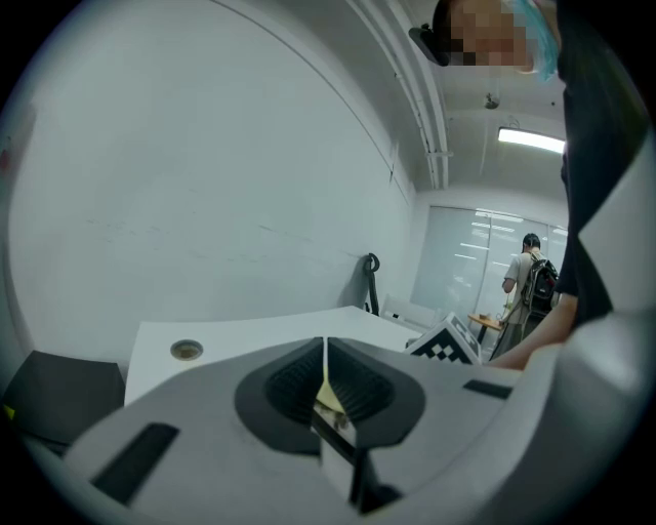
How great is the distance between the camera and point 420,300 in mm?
2264

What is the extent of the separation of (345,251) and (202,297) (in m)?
0.925

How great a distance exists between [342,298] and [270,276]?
70.5 centimetres

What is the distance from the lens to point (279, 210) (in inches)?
27.08

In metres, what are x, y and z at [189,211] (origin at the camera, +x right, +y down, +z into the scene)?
(-0.477, -0.180, 0.419)

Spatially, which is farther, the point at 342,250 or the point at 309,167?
the point at 342,250

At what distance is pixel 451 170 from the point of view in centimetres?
210.5

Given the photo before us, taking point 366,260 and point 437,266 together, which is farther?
point 437,266

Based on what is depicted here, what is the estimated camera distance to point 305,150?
716mm

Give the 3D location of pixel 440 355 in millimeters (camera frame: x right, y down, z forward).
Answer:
(117, 95, 125)

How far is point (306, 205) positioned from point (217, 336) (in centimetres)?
71.3

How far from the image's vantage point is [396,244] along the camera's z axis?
6.483ft

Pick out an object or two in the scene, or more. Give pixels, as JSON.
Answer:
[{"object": "backpack", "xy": [532, 283]}]

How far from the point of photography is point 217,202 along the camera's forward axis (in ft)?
1.598

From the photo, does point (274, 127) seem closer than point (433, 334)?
No

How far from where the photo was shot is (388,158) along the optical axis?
1457mm

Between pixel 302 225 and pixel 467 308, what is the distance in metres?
2.649

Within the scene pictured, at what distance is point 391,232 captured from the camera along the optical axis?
5.810 feet
